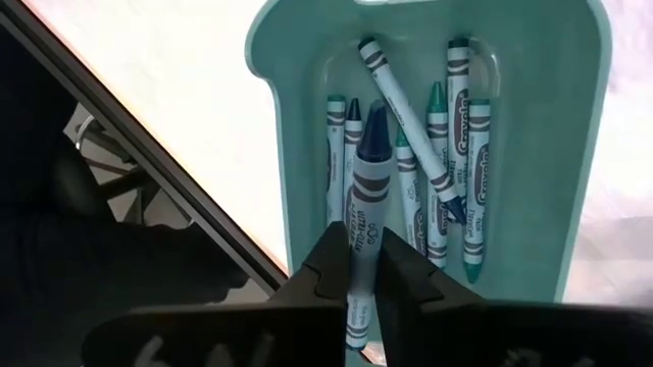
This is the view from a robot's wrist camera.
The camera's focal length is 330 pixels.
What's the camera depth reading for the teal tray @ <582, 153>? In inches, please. Approximately 3.7 in
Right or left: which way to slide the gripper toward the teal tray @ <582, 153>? Right
